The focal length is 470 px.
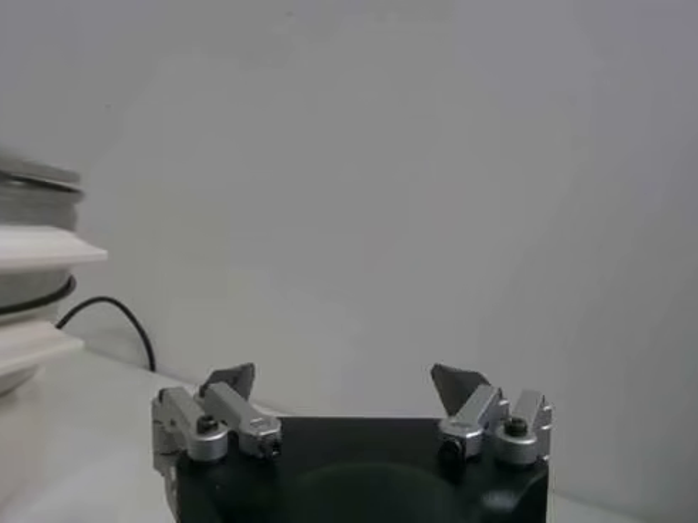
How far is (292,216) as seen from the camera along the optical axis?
1.790 ft

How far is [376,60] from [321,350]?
33.3 centimetres

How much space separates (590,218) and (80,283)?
2.047 feet

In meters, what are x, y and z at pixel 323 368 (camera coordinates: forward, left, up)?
(0.548, 0.031, -0.126)

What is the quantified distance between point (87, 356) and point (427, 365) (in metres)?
0.436

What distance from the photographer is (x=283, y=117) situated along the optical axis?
1.771ft

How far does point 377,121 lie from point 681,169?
30.2 cm

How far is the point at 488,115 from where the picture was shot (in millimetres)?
496

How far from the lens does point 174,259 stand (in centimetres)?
57.7

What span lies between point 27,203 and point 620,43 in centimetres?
52.8

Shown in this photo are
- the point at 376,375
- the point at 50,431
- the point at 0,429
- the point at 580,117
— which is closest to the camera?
the point at 0,429

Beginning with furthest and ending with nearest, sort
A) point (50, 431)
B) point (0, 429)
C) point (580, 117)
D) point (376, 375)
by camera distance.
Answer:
point (376, 375) > point (580, 117) > point (50, 431) > point (0, 429)

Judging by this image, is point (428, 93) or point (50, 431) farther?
point (428, 93)

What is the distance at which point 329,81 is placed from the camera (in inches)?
20.74

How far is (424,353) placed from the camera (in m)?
0.523

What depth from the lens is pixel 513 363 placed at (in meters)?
0.503

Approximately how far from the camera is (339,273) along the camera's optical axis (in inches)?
21.19

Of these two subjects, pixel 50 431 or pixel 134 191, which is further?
pixel 134 191

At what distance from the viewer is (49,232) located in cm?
25.6

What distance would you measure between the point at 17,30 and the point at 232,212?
15.42 inches

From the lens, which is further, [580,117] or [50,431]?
[580,117]

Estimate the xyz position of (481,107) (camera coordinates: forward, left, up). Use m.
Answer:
(0.497, -0.138, 0.162)

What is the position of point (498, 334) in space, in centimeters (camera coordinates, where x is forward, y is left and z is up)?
(50.6, -15.9, -7.8)
